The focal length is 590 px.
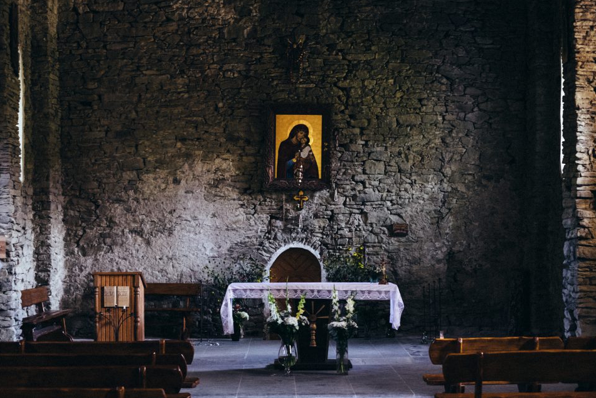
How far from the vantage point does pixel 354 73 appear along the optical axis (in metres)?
9.12

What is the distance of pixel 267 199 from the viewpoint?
9.05 metres

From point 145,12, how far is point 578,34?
613 centimetres

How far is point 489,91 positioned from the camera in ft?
29.8

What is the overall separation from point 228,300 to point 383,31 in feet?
15.9

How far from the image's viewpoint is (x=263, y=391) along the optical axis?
548 centimetres

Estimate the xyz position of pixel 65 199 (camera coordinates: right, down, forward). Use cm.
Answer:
(-355, 0, 903)

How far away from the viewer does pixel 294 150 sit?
9018 millimetres

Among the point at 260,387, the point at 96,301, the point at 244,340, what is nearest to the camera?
the point at 260,387

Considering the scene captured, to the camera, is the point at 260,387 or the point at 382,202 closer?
the point at 260,387

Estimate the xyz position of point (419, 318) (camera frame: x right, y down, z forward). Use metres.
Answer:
(1.83, 1.80, 8.89)

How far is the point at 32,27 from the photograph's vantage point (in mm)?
8713

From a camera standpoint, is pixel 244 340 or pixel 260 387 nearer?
pixel 260 387

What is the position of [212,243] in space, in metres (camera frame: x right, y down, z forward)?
(-1.30, 0.68, 8.99)

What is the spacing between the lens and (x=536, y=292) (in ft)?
28.3

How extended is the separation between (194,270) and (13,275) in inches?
97.3

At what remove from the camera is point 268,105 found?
900 cm

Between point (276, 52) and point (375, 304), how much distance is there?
13.5ft

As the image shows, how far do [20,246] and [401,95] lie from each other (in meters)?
5.95

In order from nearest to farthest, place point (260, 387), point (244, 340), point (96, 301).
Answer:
point (260, 387)
point (96, 301)
point (244, 340)

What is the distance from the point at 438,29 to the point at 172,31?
410cm

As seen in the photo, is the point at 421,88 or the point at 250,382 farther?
the point at 421,88

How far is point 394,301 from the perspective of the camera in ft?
23.6
